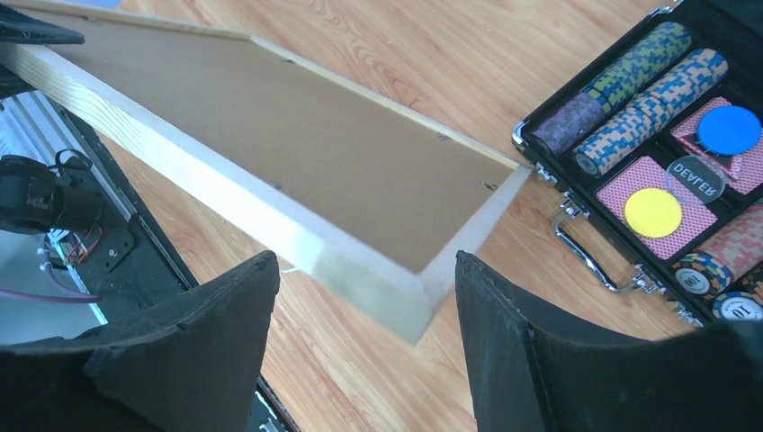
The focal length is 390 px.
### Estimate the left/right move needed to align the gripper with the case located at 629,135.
Close to 253 mm right.

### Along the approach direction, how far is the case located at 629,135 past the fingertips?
About 220 mm, forward only.

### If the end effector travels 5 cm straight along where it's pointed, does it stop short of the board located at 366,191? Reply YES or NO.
YES

